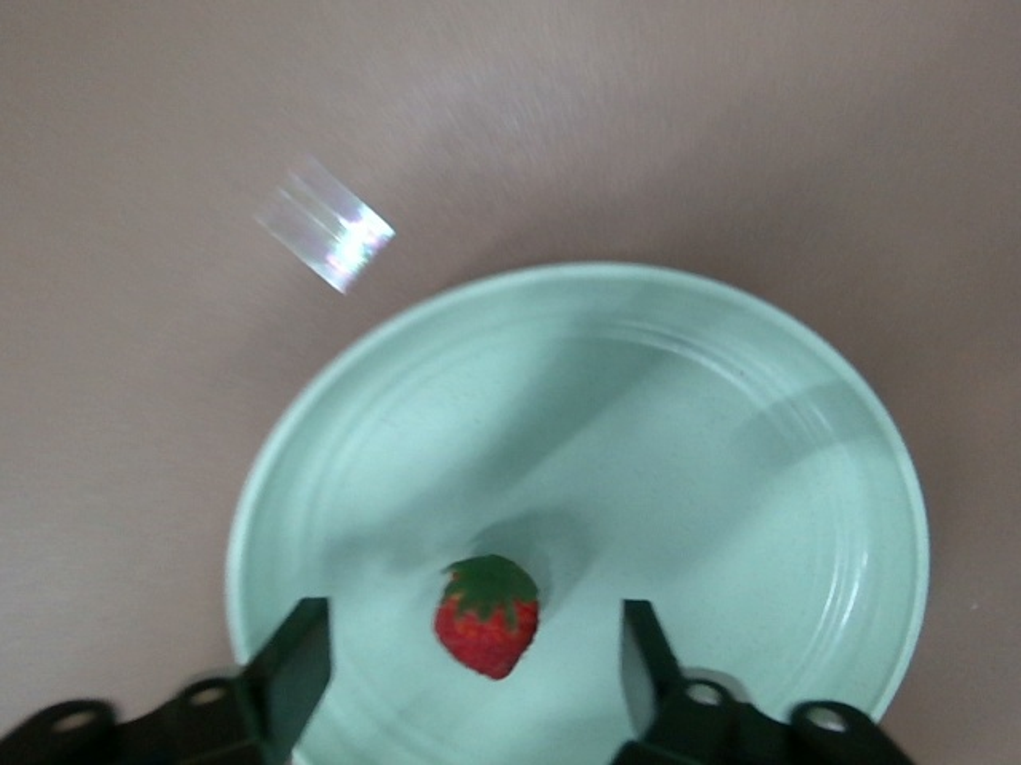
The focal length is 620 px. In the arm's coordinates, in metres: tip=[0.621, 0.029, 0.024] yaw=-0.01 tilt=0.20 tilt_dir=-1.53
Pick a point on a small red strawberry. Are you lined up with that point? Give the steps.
Small red strawberry: at (487, 614)
Going straight down, the gripper lands at: (477, 607)
Offset right in the picture ≈ 0.003 m
Offset up in the picture ≈ -0.002 m
Picture right, in the arm's axes = (cos(yaw), sin(yaw)) = (cos(-0.01), sin(-0.01)) = (1.000, -0.010)
Picture up, in the arm's axes = (-sin(yaw), cos(yaw)) = (0.010, 1.000)
Move = offset right × picture right + offset up × picture up = 0.003 × (1.000, -0.010) + (-0.002) × (0.010, 1.000) = (0.003, -0.002) m
Goal = tip + move = (0.621, 0.029) + (0.003, -0.002) = (0.624, 0.027) m
Distance to move = √(0.003² + (-0.002)²) = 0.004 m
Lined up (within 0.02 m)? 0.004 < 0.02, so yes
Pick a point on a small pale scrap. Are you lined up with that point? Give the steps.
Small pale scrap: at (313, 214)
Going straight down, the gripper lands at: (477, 607)
Offset right in the picture ≈ -0.042 m
Offset up in the picture ≈ 0.105 m
Picture right, in the arm's axes = (cos(yaw), sin(yaw)) = (cos(-0.01), sin(-0.01)) = (1.000, -0.010)
Picture up, in the arm's axes = (-sin(yaw), cos(yaw)) = (0.010, 1.000)
Move = offset right × picture right + offset up × picture up = -0.042 × (1.000, -0.010) + 0.105 × (0.010, 1.000) = (-0.041, 0.105) m
Goal = tip + move = (0.621, 0.029) + (-0.041, 0.105) = (0.580, 0.134) m
Distance to move = √((-0.041)² + 0.105²) = 0.113 m
Lined up (within 0.02 m)? 0.113 ≥ 0.02, so no
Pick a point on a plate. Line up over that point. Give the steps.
Plate: at (635, 431)
Going straight down, the gripper lands at: (477, 607)
Offset right in the picture ≈ 0.047 m
Offset up in the picture ≈ 0.041 m
Picture right, in the arm's axes = (cos(yaw), sin(yaw)) = (cos(-0.01), sin(-0.01)) = (1.000, -0.010)
Picture up, in the arm's axes = (-sin(yaw), cos(yaw)) = (0.010, 1.000)
Move = offset right × picture right + offset up × picture up = 0.047 × (1.000, -0.010) + 0.041 × (0.010, 1.000) = (0.047, 0.041) m
Goal = tip + move = (0.621, 0.029) + (0.047, 0.041) = (0.668, 0.070) m
Distance to move = √(0.047² + 0.041²) = 0.062 m
Lined up before moving (within 0.02 m)? 0.062 ≥ 0.02, so no
